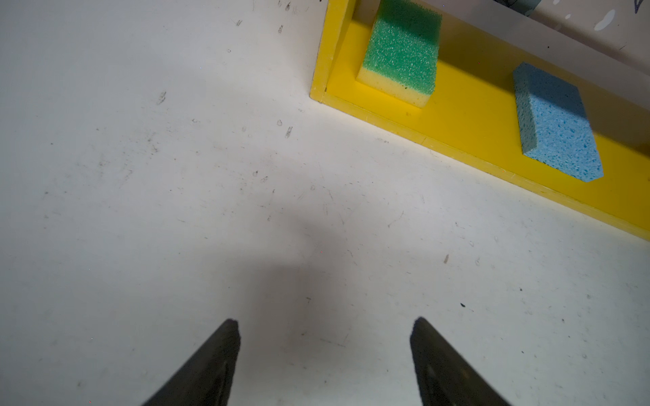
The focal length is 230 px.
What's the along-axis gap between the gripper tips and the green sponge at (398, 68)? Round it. 6 inches
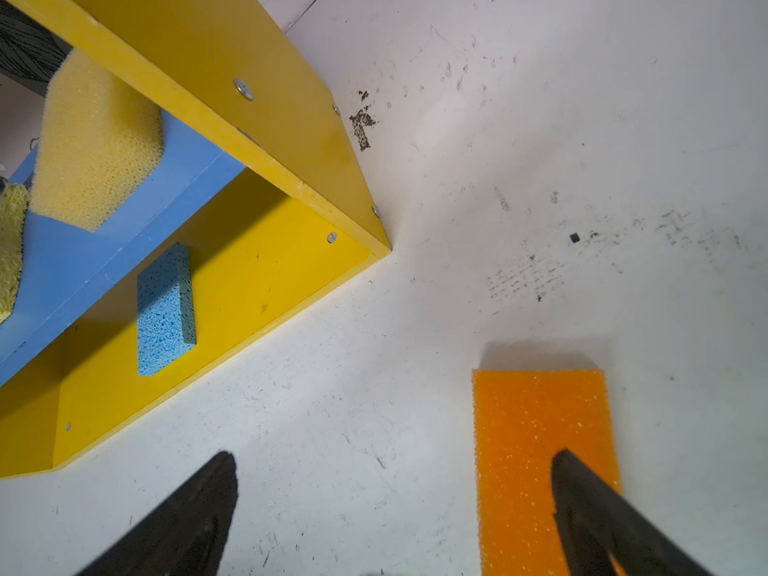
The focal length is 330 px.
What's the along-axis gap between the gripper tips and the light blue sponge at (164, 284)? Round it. 10 inches
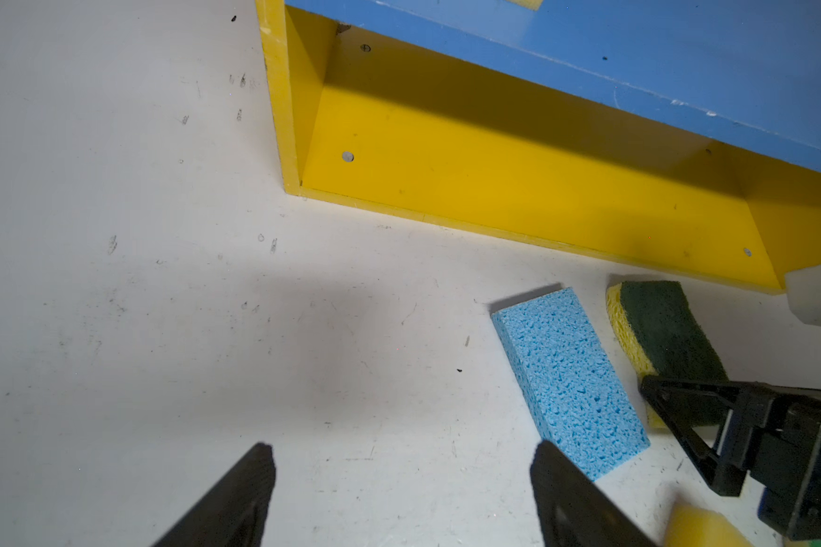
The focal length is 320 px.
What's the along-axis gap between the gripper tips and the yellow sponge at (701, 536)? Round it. 2 inches
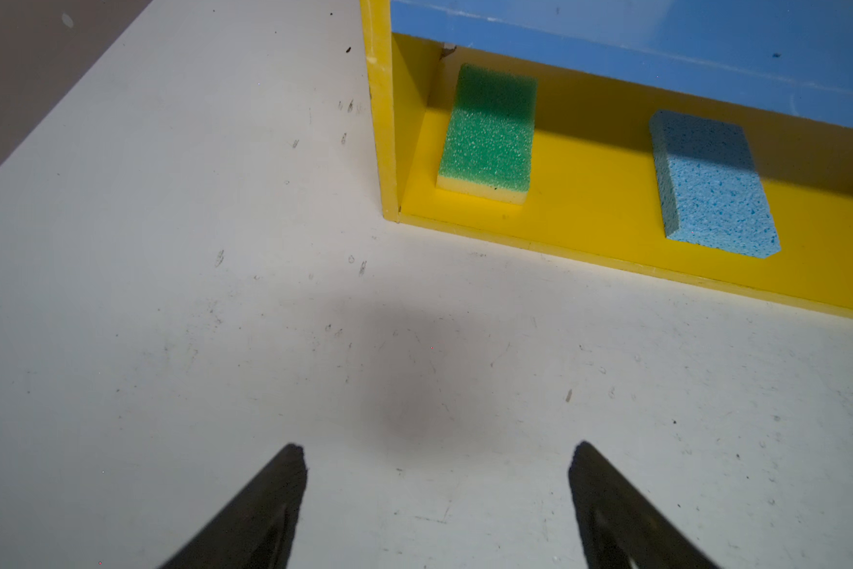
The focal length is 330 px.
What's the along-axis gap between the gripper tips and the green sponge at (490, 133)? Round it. 8 inches
